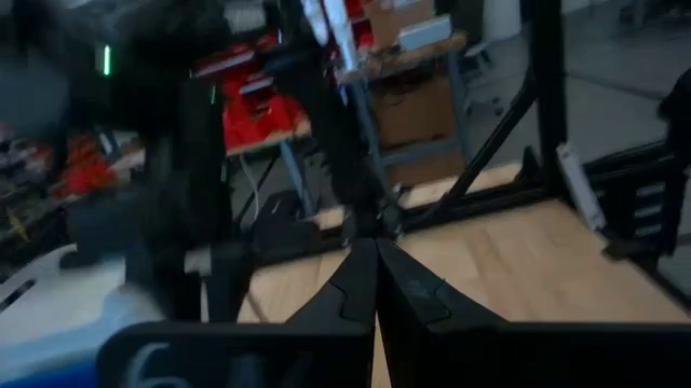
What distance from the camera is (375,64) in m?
2.099

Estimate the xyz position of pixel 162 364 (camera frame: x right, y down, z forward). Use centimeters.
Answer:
(-1.8, 1.7, 3.4)

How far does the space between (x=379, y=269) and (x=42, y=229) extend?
436.7 centimetres

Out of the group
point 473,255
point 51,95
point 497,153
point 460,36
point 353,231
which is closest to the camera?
point 51,95

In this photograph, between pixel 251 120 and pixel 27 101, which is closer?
pixel 27 101

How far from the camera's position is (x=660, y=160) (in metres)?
0.630

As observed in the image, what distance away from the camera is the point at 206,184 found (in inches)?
9.46

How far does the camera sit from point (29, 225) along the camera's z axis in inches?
127.86

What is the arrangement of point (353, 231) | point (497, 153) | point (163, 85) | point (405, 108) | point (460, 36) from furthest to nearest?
point (405, 108) > point (460, 36) > point (497, 153) > point (353, 231) > point (163, 85)

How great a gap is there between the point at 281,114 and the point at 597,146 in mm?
2250

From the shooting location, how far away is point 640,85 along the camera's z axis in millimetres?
3106

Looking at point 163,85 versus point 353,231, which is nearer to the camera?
point 163,85

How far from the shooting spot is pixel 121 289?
0.941 feet

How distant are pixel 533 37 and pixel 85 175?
2787 millimetres

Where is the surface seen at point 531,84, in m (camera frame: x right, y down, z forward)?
(0.304, -0.186, 0.572)

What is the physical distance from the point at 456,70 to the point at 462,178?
69.14 inches

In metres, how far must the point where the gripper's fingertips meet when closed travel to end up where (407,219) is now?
0.622

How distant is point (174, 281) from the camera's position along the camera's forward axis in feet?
0.808

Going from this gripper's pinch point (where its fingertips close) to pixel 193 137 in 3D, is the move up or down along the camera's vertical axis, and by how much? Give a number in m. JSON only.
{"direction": "up", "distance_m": 0.060}

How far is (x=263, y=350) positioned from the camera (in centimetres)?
3.4

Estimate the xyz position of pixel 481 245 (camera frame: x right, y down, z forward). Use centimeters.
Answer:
(23.4, 8.5, 61.3)

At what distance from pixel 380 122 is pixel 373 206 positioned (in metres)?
1.700

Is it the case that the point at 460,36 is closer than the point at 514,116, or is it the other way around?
the point at 514,116

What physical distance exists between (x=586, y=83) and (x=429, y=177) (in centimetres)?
251.3

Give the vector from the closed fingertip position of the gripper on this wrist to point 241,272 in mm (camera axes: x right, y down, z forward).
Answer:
(-87, 36, 144)

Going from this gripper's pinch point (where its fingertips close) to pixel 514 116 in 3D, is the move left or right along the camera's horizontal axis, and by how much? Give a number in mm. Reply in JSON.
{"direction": "right", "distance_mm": 275}

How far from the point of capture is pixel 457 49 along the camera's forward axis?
6.647 ft
